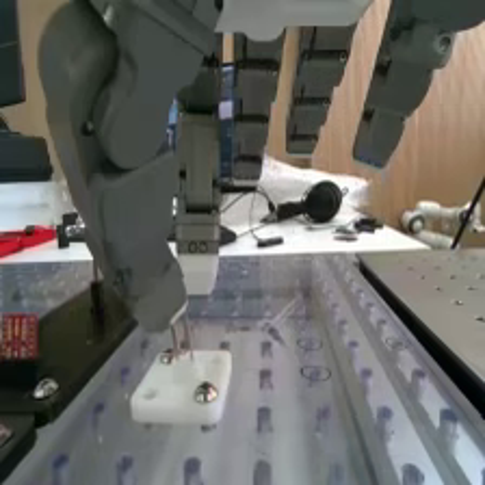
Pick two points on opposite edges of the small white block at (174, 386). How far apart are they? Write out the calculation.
Physical size ≈ 4.0 cm
Edges: (140, 385), (226, 388)
Size in the image = √((226 − 140)² + (388 − 385)²) = 86 px
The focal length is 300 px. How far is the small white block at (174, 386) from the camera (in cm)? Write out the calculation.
Distance = focal length × physical size ÷ size in the image = 300 × 4.0 ÷ 86 = 14.0 cm
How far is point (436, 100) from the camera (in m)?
2.477
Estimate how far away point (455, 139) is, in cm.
251.4
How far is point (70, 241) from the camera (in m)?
0.872
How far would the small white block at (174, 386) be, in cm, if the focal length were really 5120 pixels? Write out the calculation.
Distance = focal length × physical size ÷ size in the image = 5120 × 4.0 ÷ 86 = 238.1 cm
